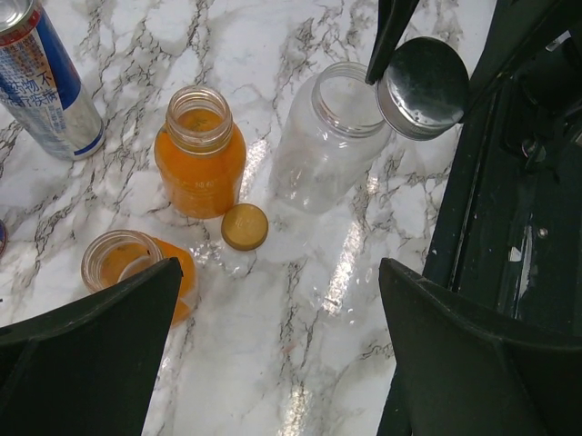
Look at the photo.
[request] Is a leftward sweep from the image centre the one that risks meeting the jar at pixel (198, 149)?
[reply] yes
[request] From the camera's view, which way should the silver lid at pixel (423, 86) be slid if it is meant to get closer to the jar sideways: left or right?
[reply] left
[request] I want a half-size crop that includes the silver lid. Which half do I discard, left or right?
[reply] left
